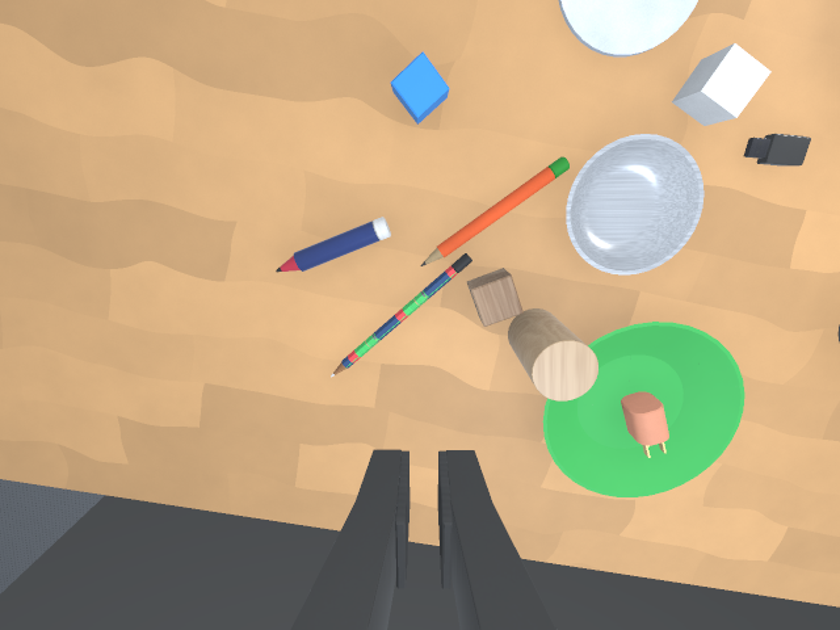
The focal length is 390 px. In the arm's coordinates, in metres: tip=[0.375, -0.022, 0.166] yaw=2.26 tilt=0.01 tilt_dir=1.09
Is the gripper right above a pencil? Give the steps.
Pencil: pixel (404, 313)
Where the gripper would land: (422, 315)
Error right in the picture ≈ -0.013 m
Error up in the picture ≈ 0.004 m
Picture right, in the arm's axes = (cos(yaw), sin(yaw)) = (cos(2.26), sin(2.26)) = (-0.636, 0.772)
Picture up, in the arm's axes = (-sin(yaw), cos(yaw)) = (-0.772, -0.636)
Move = error right × picture right + error up × picture up = -0.013 × (-0.636, 0.772) + 0.004 × (-0.772, -0.636) = (0.005, -0.013) m
New position = tip + move = (0.375, -0.022) + (0.005, -0.013) = (0.380, -0.035) m
Distance to move = √(0.005² + (-0.013)²) = 0.014 m
Lined up (within 0.02 m)? 0.014 < 0.02, so yes
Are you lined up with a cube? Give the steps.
Cube: pixel (495, 297)
Where the gripper would land: (422, 315)
Error right in the picture ≈ 0.051 m
Error up in the picture ≈ 0.021 m
Picture right, in the arm's axes = (cos(yaw), sin(yaw)) = (cos(2.26), sin(2.26)) = (-0.636, 0.772)
Picture up, in the arm's axes = (-sin(yaw), cos(yaw)) = (-0.772, -0.636)
Move = error right × picture right + error up × picture up = 0.051 × (-0.636, 0.772) + 0.021 × (-0.772, -0.636) = (-0.049, 0.026) m
New position = tip + move = (0.375, -0.022) + (-0.049, 0.026) = (0.326, 0.004) m
Distance to move = √((-0.049)² + 0.026²) = 0.055 m
Lined up (within 0.02 m)? 0.055 ≥ 0.02, so no
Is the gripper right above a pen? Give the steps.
Pen: pixel (499, 209)
Where the gripper would land: (422, 315)
Error right in the picture ≈ 0.054 m
Error up in the picture ≈ 0.080 m
Picture right, in the arm's axes = (cos(yaw), sin(yaw)) = (cos(2.26), sin(2.26)) = (-0.636, 0.772)
Picture up, in the arm's axes = (-sin(yaw), cos(yaw)) = (-0.772, -0.636)
Move = error right × picture right + error up × picture up = 0.054 × (-0.636, 0.772) + 0.080 × (-0.772, -0.636) = (-0.096, -0.009) m
New position = tip + move = (0.375, -0.022) + (-0.096, -0.009) = (0.279, -0.031) m
Distance to move = √((-0.096)² + (-0.009)²) = 0.096 m
Lined up (within 0.02 m)? 0.096 ≥ 0.02, so no
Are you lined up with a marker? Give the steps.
Marker: pixel (337, 246)
Where the gripper would land: (422, 315)
Error right in the picture ≈ -0.059 m
Error up in the picture ≈ 0.055 m
Picture right, in the arm's axes = (cos(yaw), sin(yaw)) = (cos(2.26), sin(2.26)) = (-0.636, 0.772)
Picture up, in the arm's axes = (-sin(yaw), cos(yaw)) = (-0.772, -0.636)
Move = error right × picture right + error up × picture up = -0.059 × (-0.636, 0.772) + 0.055 × (-0.772, -0.636) = (-0.005, -0.081) m
New position = tip + move = (0.375, -0.022) + (-0.005, -0.081) = (0.370, -0.103) m
Distance to move = √((-0.005)² + (-0.081)²) = 0.081 m
Lined up (within 0.02 m)? 0.081 ≥ 0.02, so no
